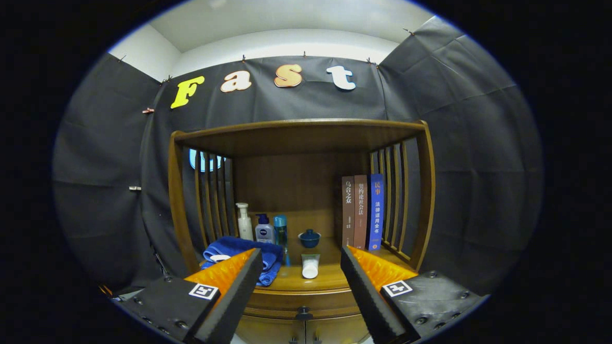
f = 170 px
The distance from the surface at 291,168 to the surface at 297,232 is 30 cm.
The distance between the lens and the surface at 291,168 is 66 cm.
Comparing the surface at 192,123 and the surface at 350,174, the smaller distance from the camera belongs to the surface at 350,174.
